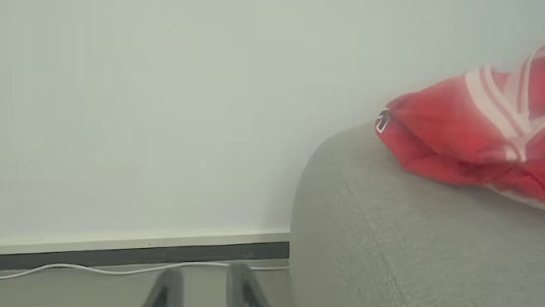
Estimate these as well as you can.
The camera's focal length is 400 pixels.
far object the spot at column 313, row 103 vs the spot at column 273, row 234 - The spot at column 273, row 234
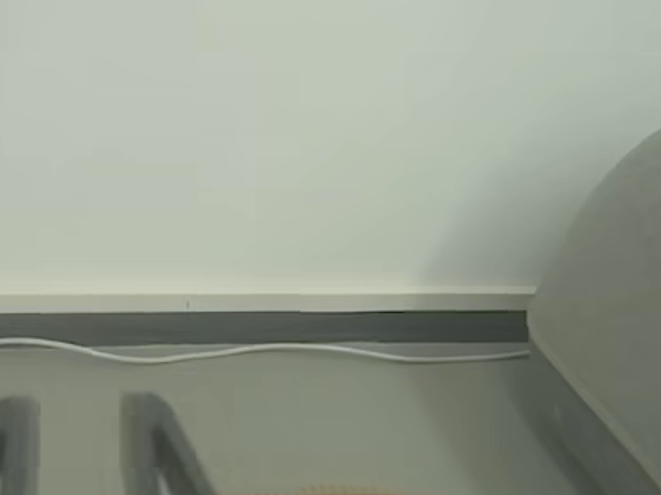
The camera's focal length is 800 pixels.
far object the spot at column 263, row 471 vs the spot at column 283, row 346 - The spot at column 283, row 346
